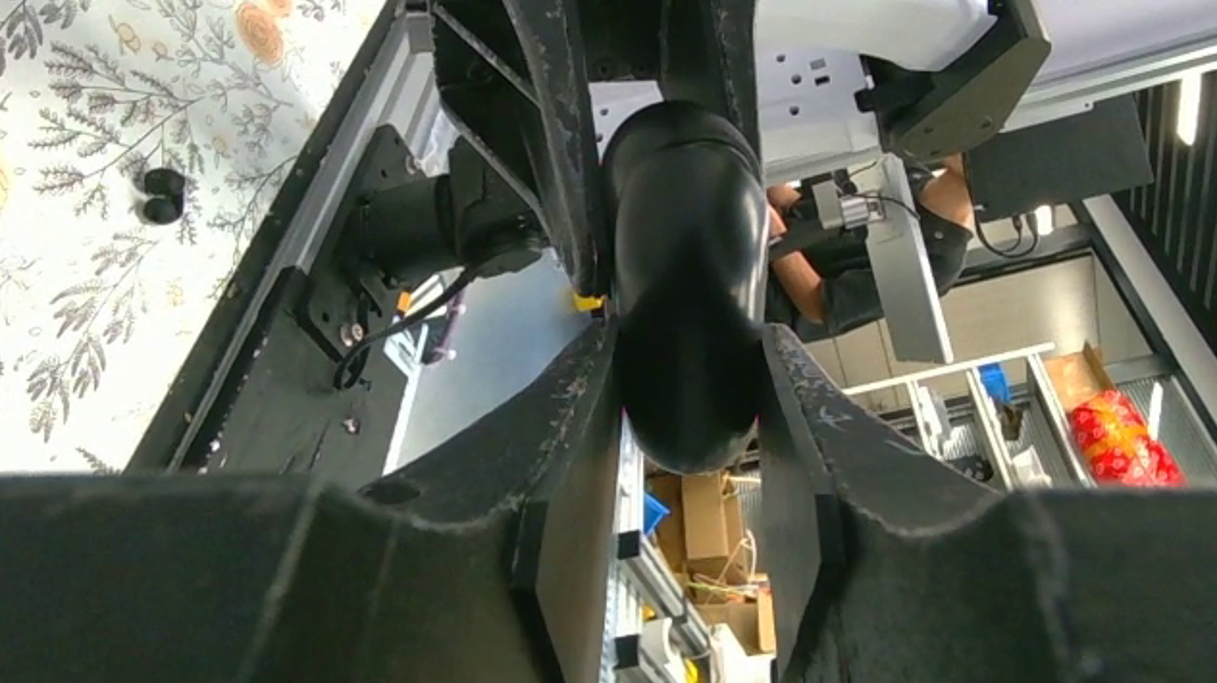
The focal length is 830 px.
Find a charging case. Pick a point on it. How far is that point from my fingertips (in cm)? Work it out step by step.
Where the fingertips would meet: at (688, 338), depth ≈ 14.9 cm
Charging case: at (686, 245), depth ≈ 11.8 cm
Ahead = object depth − fingertip depth = 11.8 − 14.9 = -3.1 cm
Right of the fingertips ≈ 0.0 cm
Down from the fingertips ≈ -1.7 cm
Total distance = √(ahead² + right² + down²) = √((-3.1)² + 0.0² + (-1.7)²) = 3.5 cm
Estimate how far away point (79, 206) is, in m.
0.351
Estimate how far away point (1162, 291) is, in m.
4.453
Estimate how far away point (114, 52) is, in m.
0.390
